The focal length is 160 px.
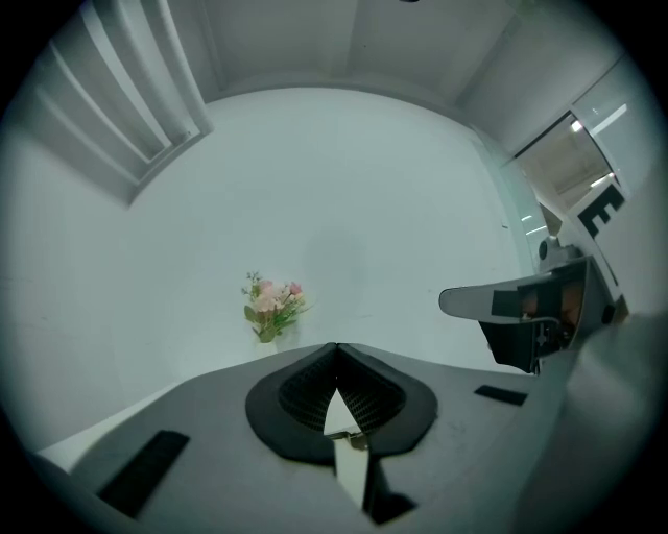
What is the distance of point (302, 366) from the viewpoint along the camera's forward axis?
0.071m

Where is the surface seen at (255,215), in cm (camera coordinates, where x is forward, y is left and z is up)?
(53.2, 29.8, 18.8)

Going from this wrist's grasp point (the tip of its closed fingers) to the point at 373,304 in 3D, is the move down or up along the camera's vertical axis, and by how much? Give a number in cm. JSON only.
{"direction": "down", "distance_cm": 7.8}

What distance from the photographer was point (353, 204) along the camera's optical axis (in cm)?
58.1

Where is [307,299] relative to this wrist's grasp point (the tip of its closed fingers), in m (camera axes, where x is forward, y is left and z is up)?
(0.391, 0.100, -0.057)

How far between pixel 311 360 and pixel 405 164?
89.5cm

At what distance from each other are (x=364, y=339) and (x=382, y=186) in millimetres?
614

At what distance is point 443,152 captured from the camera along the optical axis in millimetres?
752

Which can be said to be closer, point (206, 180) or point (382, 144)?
point (206, 180)

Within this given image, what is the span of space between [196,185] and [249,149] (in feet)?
0.982

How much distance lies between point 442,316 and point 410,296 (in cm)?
17.9

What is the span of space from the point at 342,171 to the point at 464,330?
88.2cm

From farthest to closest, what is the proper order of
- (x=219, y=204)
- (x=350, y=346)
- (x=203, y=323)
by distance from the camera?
(x=219, y=204), (x=203, y=323), (x=350, y=346)

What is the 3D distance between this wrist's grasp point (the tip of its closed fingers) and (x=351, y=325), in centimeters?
42.3

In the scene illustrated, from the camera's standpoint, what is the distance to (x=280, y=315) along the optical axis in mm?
377

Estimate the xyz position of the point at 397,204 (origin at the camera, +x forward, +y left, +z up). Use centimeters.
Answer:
(60.8, -25.7, 25.5)

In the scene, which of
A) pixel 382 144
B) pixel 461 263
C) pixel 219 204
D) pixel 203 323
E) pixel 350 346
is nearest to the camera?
pixel 350 346

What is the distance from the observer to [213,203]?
1.720 ft

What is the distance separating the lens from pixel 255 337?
1.496 ft

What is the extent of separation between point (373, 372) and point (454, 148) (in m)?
1.403

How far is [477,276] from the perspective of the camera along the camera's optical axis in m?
0.614

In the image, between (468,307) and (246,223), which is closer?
(468,307)

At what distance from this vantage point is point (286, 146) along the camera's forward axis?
2.014 ft

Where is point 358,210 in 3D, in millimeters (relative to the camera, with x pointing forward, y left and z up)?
(579, -88, 214)

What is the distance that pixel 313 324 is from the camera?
49.0 cm

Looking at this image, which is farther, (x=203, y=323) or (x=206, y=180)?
(x=206, y=180)

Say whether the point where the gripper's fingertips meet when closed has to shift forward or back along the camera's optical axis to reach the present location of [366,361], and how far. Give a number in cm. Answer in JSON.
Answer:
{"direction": "back", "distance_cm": 3.1}
